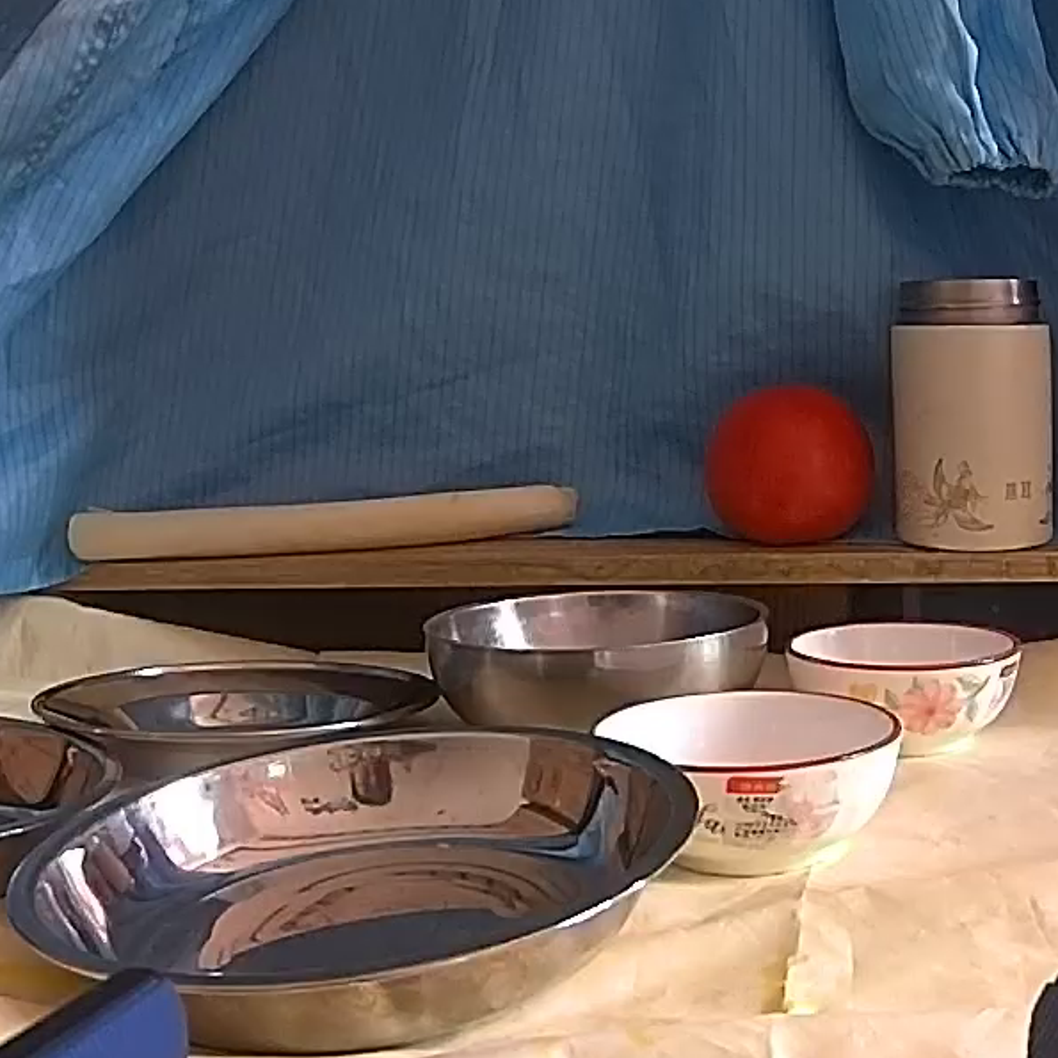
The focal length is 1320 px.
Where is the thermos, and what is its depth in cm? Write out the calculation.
Pixel: (969, 418)
Edge pixels: (967, 277), (976, 552)
Apparent size = sqrt((976 - 967)**2 + (552 - 277)**2) = 275 px
Actual size ~ 10.9 cm
Depth = focal length * actual size / apparent size = 1320 * 10.9 / 275 = 52.3 cm
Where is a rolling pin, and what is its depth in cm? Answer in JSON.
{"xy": [326, 520], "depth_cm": 57.4}
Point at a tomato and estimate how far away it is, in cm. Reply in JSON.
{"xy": [788, 466], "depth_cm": 52.6}
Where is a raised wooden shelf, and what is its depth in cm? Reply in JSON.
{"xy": [770, 561], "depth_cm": 52.8}
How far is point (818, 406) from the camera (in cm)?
53.2
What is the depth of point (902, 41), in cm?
44.4
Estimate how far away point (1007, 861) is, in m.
0.343
